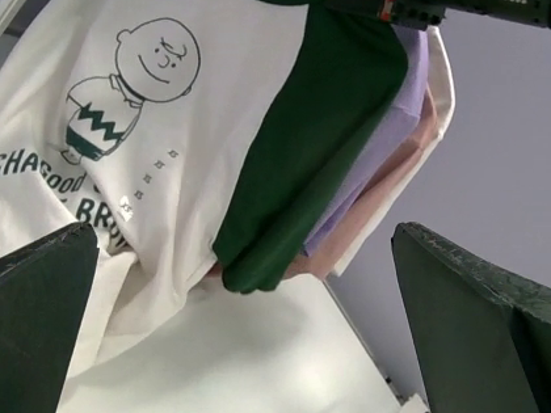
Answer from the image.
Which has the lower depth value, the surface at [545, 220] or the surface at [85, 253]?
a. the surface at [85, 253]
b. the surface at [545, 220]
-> a
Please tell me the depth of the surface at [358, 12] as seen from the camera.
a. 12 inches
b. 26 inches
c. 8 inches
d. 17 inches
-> d
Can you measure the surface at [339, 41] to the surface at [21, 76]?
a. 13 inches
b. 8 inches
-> a
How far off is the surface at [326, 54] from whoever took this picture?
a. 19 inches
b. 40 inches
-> a
